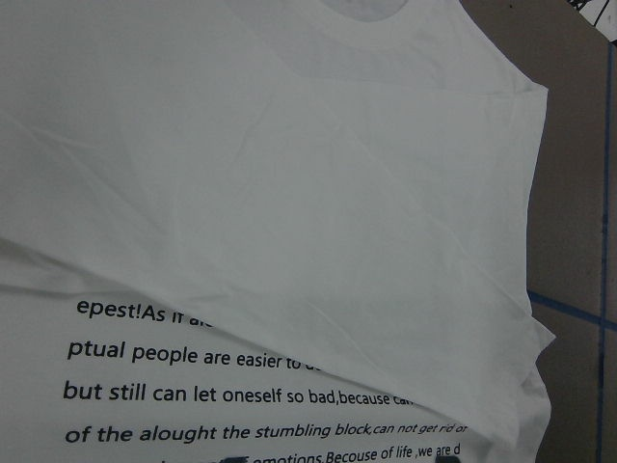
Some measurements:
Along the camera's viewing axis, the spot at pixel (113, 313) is 255 mm out.
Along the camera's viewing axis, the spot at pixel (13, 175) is 237 mm out.
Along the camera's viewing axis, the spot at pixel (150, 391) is 259 mm out.
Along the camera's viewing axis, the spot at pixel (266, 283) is 305 mm out.
